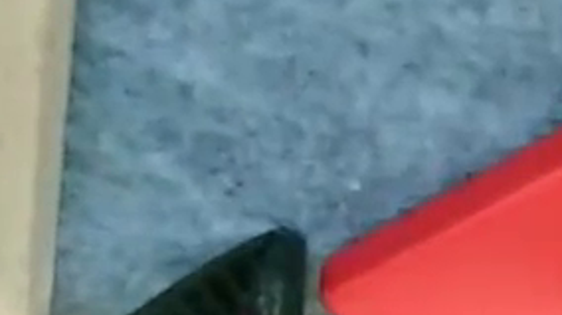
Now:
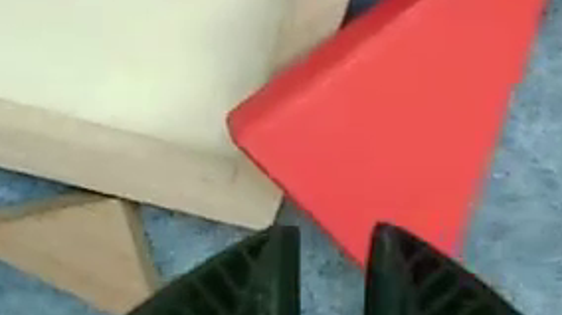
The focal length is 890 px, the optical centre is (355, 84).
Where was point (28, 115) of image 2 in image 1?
out of view
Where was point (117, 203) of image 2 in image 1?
out of view
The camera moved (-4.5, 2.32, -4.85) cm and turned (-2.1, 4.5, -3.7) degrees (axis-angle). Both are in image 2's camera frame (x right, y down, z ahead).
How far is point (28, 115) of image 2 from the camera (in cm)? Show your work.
Match in image 1: out of view, so can't triangulate
Depth ≈ 16.4 cm
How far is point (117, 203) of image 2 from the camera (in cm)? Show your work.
Match in image 1: out of view, so can't triangulate
Depth ≈ 17.0 cm
